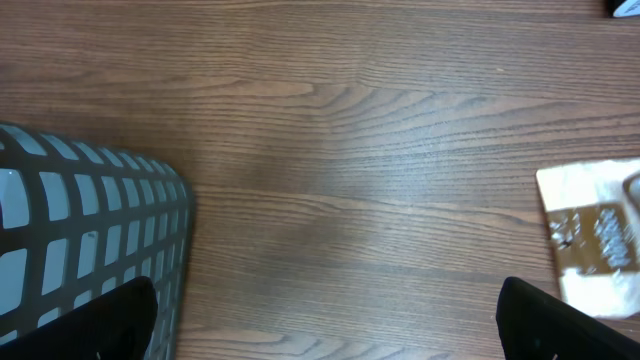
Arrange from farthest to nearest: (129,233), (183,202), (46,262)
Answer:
(183,202) > (129,233) > (46,262)

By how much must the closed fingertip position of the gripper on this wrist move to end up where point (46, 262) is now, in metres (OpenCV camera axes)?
(-0.135, 0.007, 0.064)

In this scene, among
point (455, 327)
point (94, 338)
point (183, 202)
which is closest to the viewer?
point (94, 338)

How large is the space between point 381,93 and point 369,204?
0.122m

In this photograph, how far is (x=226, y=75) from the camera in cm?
36.7

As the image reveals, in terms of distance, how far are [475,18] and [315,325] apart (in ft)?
1.246

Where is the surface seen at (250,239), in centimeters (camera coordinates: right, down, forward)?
(-8.1, 6.6, 36.9)

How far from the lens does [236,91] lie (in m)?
0.366

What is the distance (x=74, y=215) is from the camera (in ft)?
0.577

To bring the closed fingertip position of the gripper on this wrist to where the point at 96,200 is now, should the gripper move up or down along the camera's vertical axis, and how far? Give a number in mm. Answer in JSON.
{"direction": "up", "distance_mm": 22}

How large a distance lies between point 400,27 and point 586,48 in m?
0.195

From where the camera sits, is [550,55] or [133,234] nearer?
[133,234]

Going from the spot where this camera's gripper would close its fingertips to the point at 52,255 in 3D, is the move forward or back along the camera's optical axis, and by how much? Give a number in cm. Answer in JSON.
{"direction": "forward", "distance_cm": 6.7}

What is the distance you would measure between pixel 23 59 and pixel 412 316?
0.544m

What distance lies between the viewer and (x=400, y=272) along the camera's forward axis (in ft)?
1.172

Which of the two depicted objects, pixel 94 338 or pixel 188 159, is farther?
pixel 188 159

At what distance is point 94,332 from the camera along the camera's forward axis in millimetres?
70

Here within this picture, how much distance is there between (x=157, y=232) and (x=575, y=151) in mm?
420

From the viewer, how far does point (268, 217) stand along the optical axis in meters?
0.367

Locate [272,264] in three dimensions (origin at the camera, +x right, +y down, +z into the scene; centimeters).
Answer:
(-5.5, 9.4, 36.8)

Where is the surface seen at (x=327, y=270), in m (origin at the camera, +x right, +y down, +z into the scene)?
(0.007, 0.100, 0.363)

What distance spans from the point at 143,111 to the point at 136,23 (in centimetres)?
10.3

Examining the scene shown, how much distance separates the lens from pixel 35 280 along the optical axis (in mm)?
153

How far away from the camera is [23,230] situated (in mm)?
145

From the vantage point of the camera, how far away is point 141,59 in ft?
1.227

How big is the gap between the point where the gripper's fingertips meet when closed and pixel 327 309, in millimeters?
291
